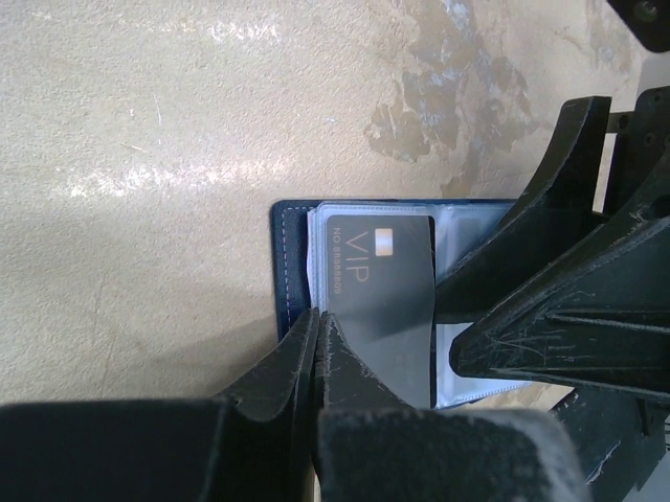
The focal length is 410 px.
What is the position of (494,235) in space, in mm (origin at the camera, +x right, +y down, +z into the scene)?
(67, -8, 178)

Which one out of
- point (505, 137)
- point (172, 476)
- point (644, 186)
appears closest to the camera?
point (172, 476)

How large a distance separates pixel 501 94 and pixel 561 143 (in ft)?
0.188

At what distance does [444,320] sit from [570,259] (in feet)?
0.210

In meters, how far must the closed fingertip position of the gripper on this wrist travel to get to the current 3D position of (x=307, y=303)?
0.008

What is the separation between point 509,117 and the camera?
0.225m

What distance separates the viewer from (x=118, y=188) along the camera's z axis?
0.384ft

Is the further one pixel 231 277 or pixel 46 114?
pixel 231 277

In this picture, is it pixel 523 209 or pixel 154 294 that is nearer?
pixel 154 294

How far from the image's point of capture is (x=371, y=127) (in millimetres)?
169

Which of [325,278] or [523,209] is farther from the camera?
[523,209]

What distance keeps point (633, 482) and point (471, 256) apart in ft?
0.992

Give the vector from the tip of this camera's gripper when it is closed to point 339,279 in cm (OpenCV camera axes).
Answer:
(0.7, -1.5, 0.5)

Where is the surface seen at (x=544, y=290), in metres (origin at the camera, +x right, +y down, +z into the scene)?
(0.066, 0.012, 0.131)

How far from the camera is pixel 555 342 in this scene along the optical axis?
5.42 inches

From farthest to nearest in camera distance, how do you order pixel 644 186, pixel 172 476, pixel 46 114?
pixel 644 186 > pixel 46 114 > pixel 172 476

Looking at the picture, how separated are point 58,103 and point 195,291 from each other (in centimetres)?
6.4

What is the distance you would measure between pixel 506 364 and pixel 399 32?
143 millimetres

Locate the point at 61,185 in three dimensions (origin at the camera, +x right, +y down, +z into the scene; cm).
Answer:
(-7.6, -1.9, 10.9)

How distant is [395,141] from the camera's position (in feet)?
0.582

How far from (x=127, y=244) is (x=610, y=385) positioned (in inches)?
6.33

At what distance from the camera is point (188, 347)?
0.427 feet

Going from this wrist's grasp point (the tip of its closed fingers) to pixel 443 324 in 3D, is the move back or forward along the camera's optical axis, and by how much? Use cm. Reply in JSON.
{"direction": "forward", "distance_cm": 3.6}

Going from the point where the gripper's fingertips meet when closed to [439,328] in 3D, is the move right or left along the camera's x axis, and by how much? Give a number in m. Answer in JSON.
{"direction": "right", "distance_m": 0.052}

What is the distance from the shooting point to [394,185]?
0.584 feet

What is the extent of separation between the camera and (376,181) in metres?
0.172

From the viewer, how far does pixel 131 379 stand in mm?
121
